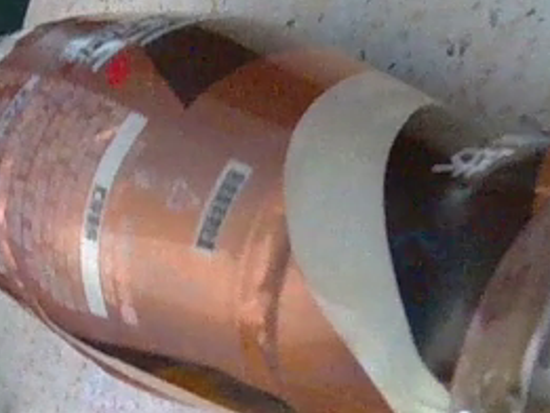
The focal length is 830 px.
Along the viewing direction, how far away is pixel x=460, y=230? (in cm) Tell me briefly.
Answer:
The depth is 7.3 cm.
Report the depth value at pixel x=449, y=76. (in cm) Tell me briefly.
Answer:
Around 12.6 cm.
From where this photo was taken, how far away is the brown-labelled bottle near x=194, y=220? (in cm) Tell me briefly.
Answer:
Its depth is about 9.3 cm.
which is nearer, pixel x=430, y=28 or pixel x=7, y=359
Tell me briefly.
Answer:
Going with pixel x=430, y=28.
Determine whether pixel x=135, y=24 is positioned farther from the camera than pixel x=277, y=321. Reply YES or NO.
Answer:
YES
The brown-labelled bottle near x=194, y=220 and pixel x=430, y=28: distance? (in cm) Tell me briefly.
Answer:
I'd say 5.8 cm.
how far is pixel x=7, y=359 from pixel x=277, y=321 in real life
(in cm) Tell me briefly.
Answer:
It's about 32.2 cm.
